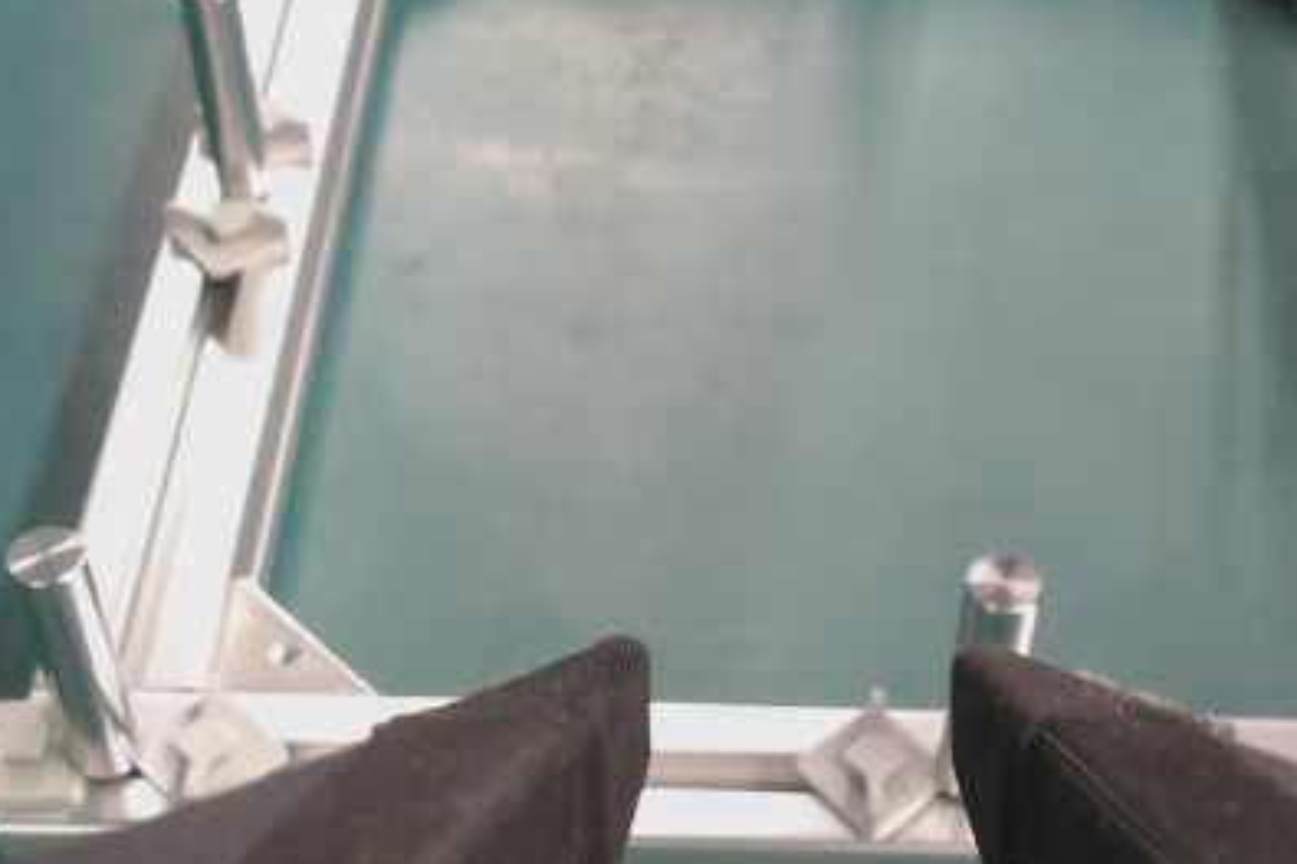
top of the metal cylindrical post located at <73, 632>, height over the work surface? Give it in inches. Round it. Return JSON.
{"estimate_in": 3}
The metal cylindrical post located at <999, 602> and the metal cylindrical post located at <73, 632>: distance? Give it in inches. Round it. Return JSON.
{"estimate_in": 6}
